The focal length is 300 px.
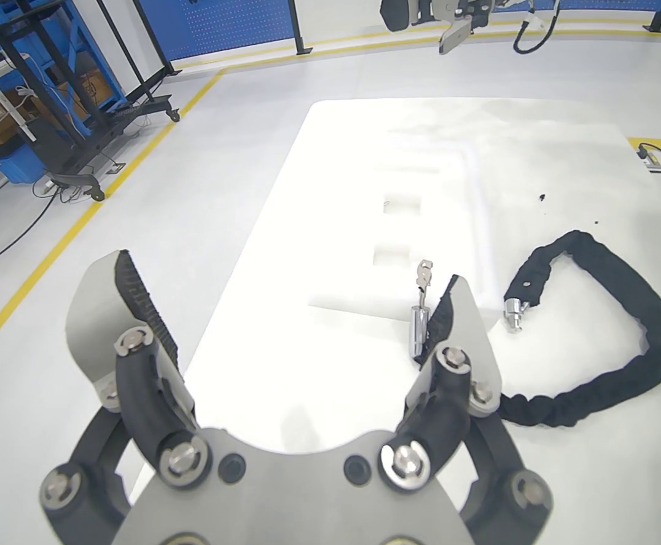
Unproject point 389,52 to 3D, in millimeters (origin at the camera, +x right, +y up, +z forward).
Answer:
(516, 1882, 2457)

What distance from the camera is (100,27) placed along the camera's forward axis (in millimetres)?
2111

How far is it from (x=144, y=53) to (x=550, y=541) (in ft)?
13.293

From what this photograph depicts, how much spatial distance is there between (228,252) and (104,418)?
4.193ft

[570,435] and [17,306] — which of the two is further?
[17,306]

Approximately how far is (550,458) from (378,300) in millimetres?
195

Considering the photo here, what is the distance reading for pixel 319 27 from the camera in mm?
2589

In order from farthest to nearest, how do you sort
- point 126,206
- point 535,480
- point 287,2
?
point 287,2, point 126,206, point 535,480

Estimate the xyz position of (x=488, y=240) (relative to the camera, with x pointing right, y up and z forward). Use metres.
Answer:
(0.179, 0.037, 0.350)

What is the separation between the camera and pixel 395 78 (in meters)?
2.135

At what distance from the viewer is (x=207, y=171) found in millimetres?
1697

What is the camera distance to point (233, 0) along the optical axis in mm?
2422

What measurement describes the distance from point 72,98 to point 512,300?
307.4cm

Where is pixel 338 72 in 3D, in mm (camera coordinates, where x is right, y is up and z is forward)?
(75, 1646, 2342)

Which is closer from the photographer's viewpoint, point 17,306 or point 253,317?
point 253,317

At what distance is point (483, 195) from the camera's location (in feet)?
1.305

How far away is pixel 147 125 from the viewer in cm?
224.1

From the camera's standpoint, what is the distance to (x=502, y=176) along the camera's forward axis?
1.572 feet

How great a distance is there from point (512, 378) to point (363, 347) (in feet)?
0.465

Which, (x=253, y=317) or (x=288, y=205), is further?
(x=288, y=205)

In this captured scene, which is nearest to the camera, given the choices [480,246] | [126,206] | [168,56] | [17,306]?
[480,246]

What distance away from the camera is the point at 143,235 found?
1.412 m

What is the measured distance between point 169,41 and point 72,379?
3.445 m
